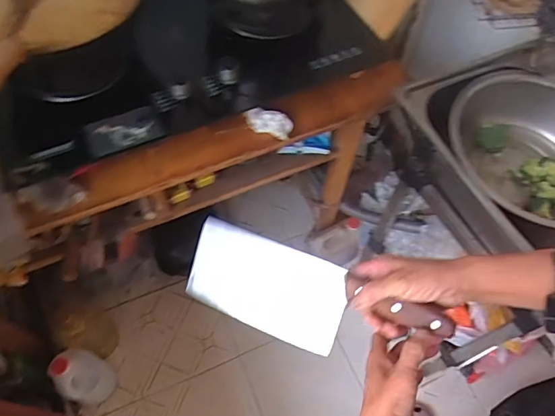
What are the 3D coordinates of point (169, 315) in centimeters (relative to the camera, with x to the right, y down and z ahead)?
(-32.1, 31.9, 132.5)

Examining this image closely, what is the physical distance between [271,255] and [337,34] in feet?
1.85

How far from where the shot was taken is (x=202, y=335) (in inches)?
52.50

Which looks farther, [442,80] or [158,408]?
[158,408]

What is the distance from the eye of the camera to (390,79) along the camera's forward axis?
90.4cm

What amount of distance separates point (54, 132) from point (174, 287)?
25.42 inches

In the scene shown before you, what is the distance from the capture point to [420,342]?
1.436 feet

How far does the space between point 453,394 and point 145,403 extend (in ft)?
2.85

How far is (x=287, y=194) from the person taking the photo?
1.42 meters

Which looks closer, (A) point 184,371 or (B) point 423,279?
(B) point 423,279

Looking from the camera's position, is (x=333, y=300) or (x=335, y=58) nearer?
(x=333, y=300)

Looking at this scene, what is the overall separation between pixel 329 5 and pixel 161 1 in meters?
0.31

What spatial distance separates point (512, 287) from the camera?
17.69 inches

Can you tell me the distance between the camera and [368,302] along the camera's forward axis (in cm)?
47.5

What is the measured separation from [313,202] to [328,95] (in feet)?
1.39

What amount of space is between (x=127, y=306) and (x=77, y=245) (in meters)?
0.46

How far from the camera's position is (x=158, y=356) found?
4.238ft

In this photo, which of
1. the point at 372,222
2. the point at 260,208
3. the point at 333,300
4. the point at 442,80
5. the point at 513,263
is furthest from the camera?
the point at 260,208

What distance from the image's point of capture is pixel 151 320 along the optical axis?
130.9cm

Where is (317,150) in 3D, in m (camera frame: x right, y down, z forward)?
(0.091, -0.130, 1.010)

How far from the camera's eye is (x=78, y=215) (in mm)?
775

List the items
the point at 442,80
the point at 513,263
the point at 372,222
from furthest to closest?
the point at 372,222
the point at 442,80
the point at 513,263

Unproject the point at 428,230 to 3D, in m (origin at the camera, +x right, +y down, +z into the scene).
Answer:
(0.379, 0.057, 1.123)
